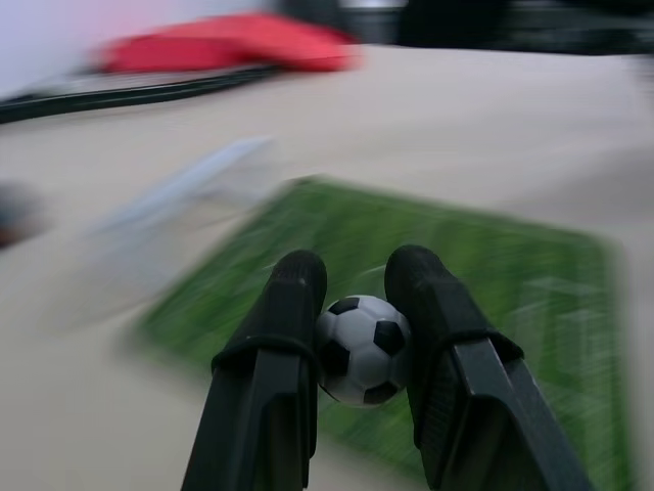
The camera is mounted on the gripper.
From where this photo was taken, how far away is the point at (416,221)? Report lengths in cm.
The point at (416,221) sits about 29.4 cm away.
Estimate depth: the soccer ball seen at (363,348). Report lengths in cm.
I'd say 7.5 cm.
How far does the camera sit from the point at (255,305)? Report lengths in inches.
Close to 3.0 in.
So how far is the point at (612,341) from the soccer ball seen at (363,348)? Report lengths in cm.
Straight line: 18.4 cm.
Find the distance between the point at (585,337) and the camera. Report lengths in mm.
Roughly 200 mm from the viewpoint.
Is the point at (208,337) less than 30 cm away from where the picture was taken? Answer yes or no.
Yes.
